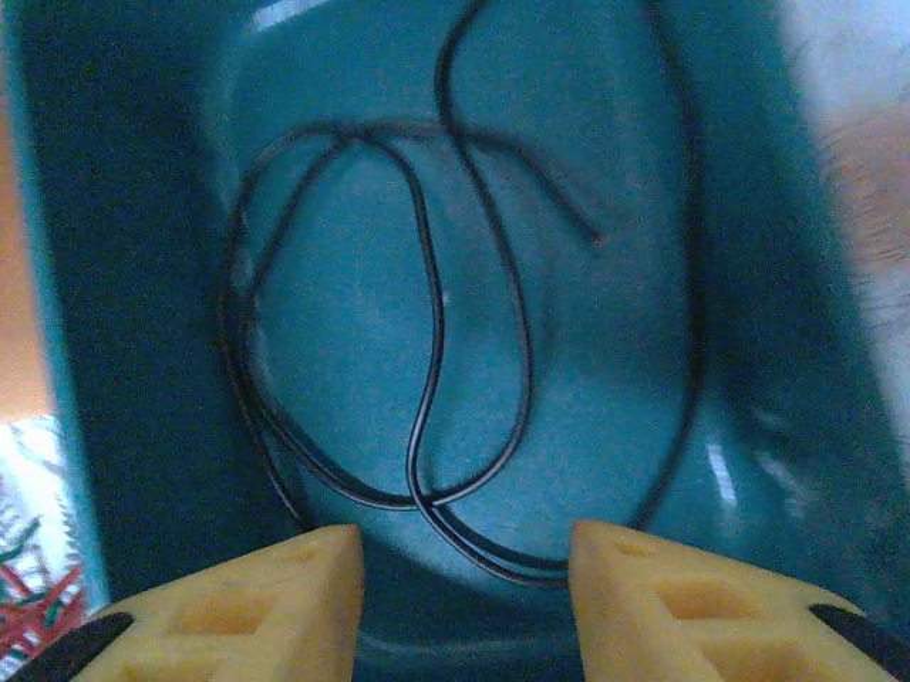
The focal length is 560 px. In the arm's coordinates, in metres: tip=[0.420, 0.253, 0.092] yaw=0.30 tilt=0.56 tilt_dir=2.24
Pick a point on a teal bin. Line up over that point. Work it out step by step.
Teal bin: at (147, 103)
Where the gripper would land: (517, 479)
Gap right in the picture ≈ -0.111 m
Gap up in the picture ≈ 0.118 m
Picture right, in the arm's axes = (cos(yaw), sin(yaw)) = (cos(0.30), sin(0.30)) = (0.955, 0.296)
Picture up, in the arm's axes = (-sin(yaw), cos(yaw)) = (-0.296, 0.955)
Move = gap right × picture right + gap up × picture up = -0.111 × (0.955, 0.296) + 0.118 × (-0.296, 0.955) = (-0.141, 0.080) m
Target = tip + move = (0.420, 0.253) + (-0.141, 0.080) = (0.279, 0.333) m
Length of the move = √((-0.141)² + 0.080²) = 0.162 m
Lined up already (within 0.02 m)? 0.162 ≥ 0.02, so no
